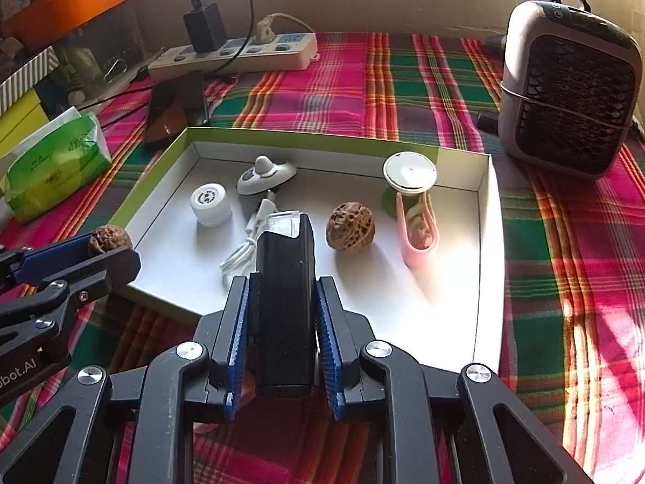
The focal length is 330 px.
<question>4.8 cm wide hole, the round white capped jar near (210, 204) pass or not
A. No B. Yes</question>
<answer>B</answer>
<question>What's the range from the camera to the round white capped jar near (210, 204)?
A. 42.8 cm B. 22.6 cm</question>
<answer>B</answer>
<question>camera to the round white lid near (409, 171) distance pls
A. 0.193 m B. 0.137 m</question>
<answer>A</answer>
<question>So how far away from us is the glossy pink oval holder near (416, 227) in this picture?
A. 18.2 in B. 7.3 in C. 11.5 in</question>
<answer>B</answer>
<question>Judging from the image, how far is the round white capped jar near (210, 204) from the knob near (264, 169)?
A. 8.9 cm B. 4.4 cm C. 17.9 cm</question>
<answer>B</answer>
